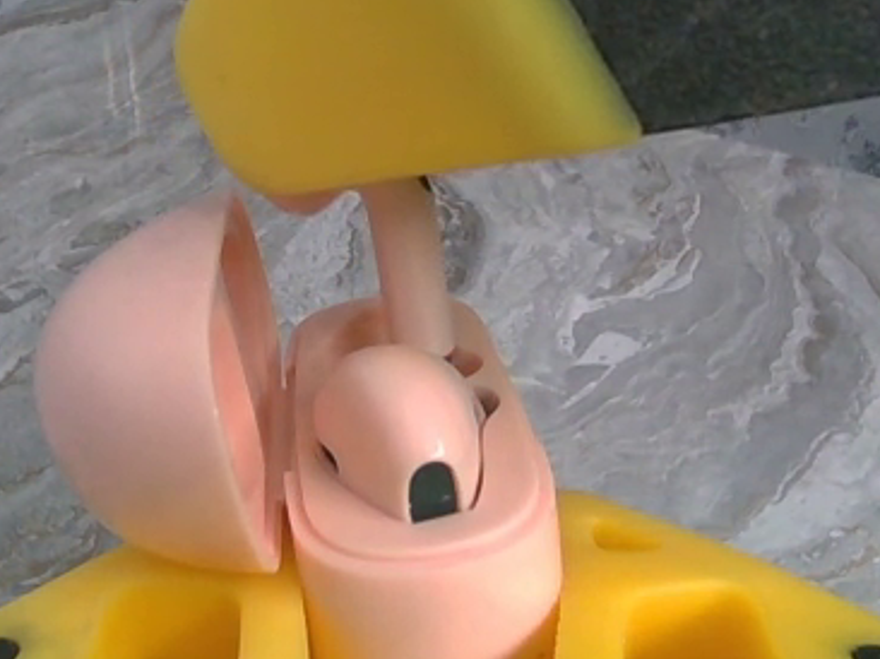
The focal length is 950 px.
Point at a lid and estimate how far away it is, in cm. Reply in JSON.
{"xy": [157, 371], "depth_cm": 6.3}
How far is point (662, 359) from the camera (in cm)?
47.0
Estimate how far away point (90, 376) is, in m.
0.065
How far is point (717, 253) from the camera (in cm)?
53.7
